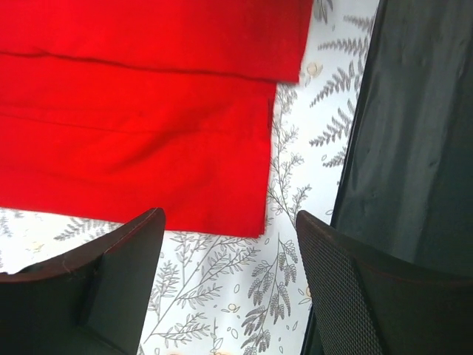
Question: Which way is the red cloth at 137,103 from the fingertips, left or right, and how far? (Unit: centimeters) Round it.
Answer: 7 centimeters to the left

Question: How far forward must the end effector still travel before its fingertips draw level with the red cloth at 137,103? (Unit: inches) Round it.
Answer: 4 inches

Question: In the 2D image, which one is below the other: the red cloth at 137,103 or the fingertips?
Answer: the fingertips

